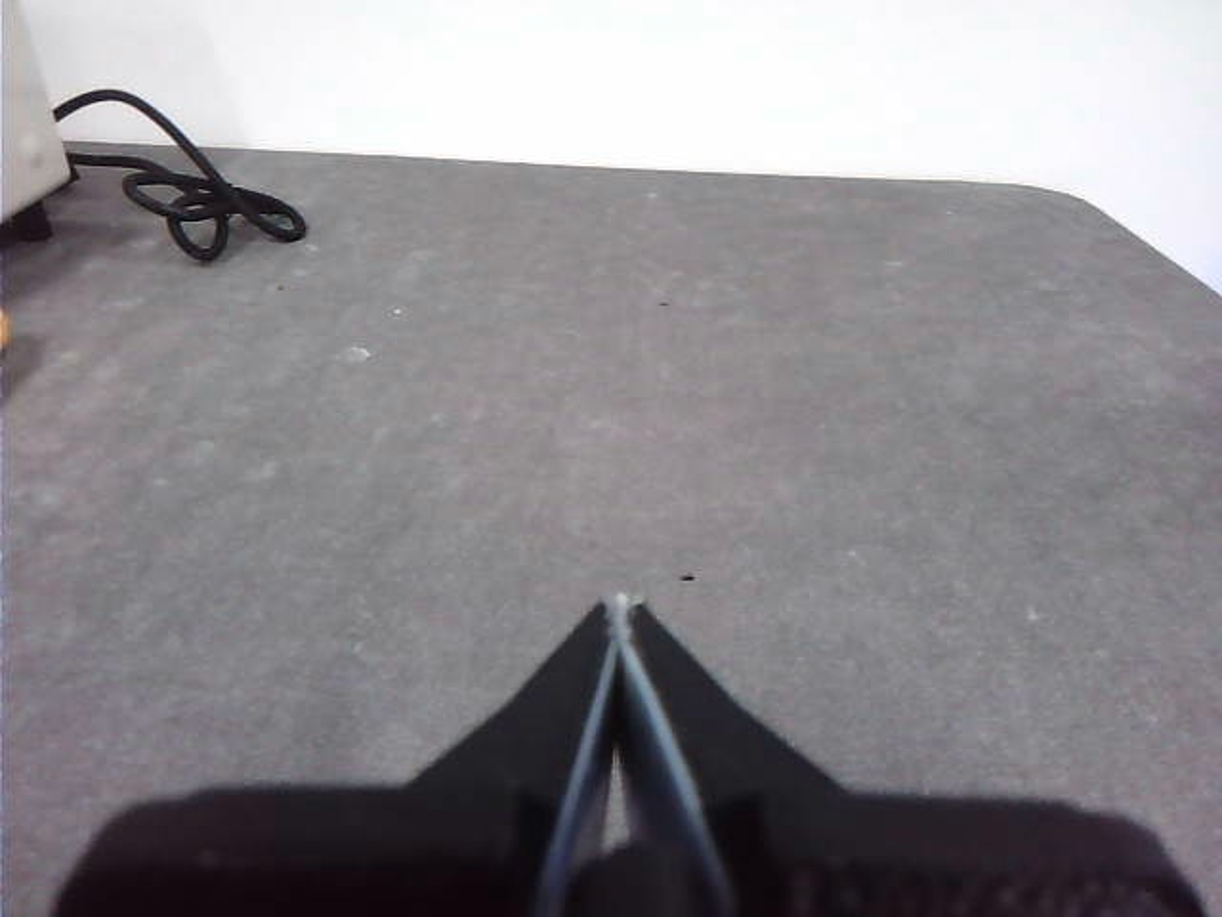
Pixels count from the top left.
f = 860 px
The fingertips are 11.4 cm off the table.
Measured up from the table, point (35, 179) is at 3.9 cm.
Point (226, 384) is 0.0 cm above the table.
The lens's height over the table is 21.1 cm.
